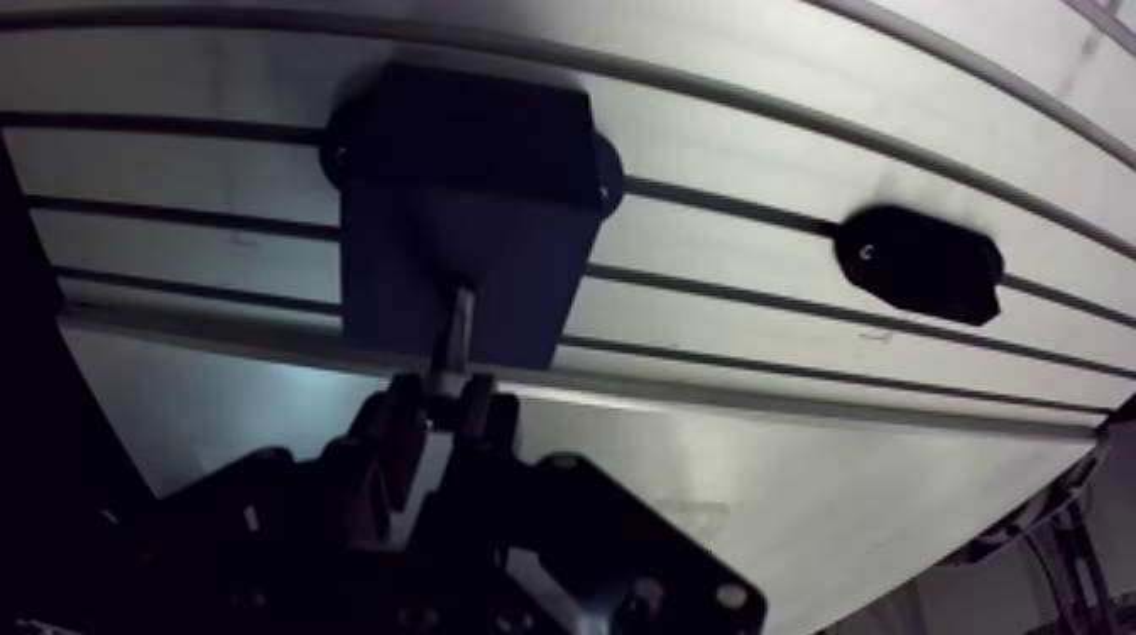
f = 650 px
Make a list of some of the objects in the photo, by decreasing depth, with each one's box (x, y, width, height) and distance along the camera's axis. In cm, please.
1. black plastic part: [835, 204, 169, 122], 26.3 cm
2. dark blue box: [333, 64, 272, 304], 17.7 cm

